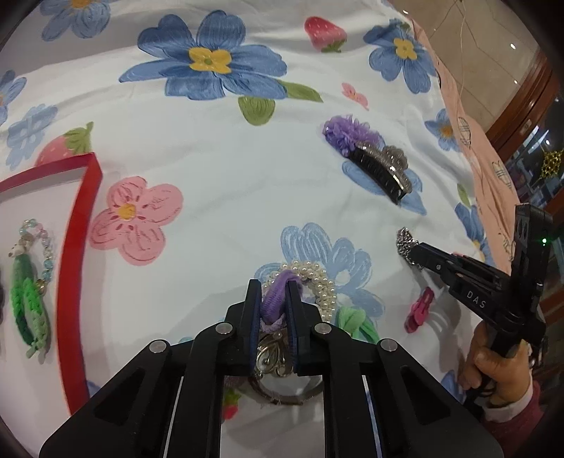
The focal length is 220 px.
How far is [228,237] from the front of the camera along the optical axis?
158 millimetres

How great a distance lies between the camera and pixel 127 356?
0.098m

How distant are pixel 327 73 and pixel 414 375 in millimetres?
514

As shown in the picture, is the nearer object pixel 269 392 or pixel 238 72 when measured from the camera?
pixel 269 392

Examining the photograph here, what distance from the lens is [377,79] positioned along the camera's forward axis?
394 mm

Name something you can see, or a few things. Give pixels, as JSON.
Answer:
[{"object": "purple hair tie", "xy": [279, 299]}, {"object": "red tray", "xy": [76, 247]}]

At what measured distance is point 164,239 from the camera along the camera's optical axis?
5.65 inches

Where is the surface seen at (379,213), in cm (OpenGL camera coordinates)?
(11.8, 2.0, -21.7)

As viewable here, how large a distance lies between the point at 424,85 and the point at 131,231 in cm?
70.5

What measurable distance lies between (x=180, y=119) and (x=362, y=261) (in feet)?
0.765

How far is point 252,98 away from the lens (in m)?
0.241

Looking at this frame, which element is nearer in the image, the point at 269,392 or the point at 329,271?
the point at 269,392

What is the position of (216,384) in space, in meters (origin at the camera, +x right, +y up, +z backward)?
(-0.017, -0.047, -0.054)

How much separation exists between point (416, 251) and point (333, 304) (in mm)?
122

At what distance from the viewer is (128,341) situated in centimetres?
10.3

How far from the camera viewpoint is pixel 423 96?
0.395 m

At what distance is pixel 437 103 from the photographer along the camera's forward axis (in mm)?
379

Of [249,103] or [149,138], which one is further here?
[249,103]
